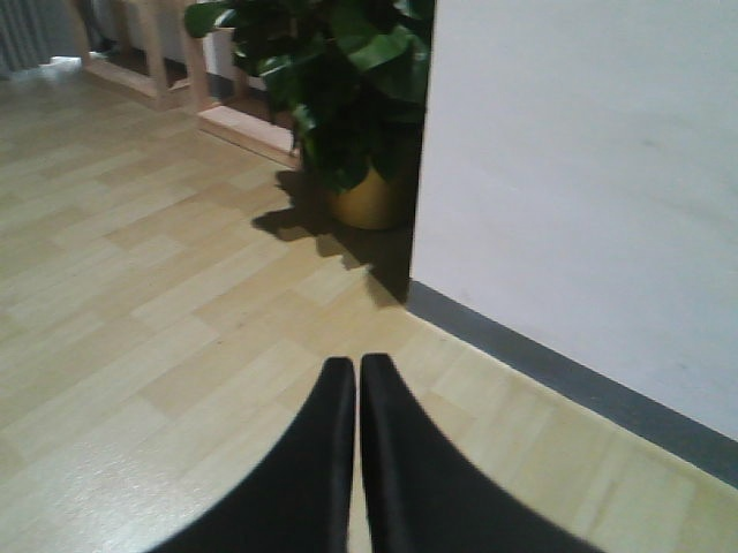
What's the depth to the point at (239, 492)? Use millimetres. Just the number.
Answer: 70
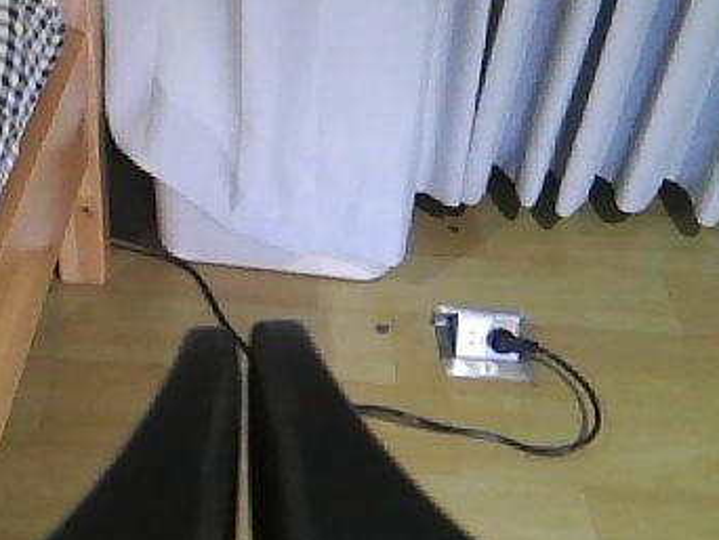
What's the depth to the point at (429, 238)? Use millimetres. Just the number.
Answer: 1593
